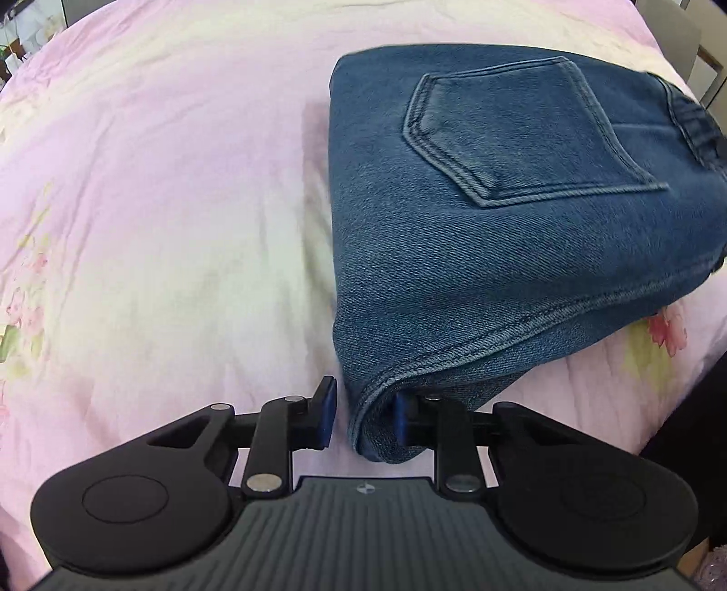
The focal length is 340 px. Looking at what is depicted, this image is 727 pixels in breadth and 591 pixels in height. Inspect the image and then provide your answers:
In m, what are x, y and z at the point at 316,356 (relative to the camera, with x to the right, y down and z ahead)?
(-0.026, 0.027, 0.171)

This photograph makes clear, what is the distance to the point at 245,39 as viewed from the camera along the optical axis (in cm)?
30.1

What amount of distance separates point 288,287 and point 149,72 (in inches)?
14.90

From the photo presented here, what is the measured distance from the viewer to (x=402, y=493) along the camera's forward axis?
0.059 meters

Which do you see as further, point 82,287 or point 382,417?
point 82,287

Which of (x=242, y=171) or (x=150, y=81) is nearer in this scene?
(x=242, y=171)

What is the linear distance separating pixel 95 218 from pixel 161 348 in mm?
139

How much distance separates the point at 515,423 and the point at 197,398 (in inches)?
6.02

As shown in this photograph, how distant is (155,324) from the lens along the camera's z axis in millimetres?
171

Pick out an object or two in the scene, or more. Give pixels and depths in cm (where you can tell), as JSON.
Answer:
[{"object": "blue denim pants", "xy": [477, 218]}, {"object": "pink bedsheet", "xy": [159, 204], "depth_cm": 20.2}, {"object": "chair", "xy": [682, 32]}]

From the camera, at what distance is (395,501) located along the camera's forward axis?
56 mm

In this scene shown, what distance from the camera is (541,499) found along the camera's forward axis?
2.02 inches

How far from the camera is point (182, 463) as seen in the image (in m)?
0.061

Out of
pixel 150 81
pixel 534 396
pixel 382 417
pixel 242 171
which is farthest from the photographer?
pixel 150 81

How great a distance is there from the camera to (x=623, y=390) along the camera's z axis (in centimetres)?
17.0

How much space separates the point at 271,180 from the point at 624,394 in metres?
0.277

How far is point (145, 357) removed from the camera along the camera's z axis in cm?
16.4

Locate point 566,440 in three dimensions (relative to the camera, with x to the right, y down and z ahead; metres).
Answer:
(0.052, 0.036, 0.072)
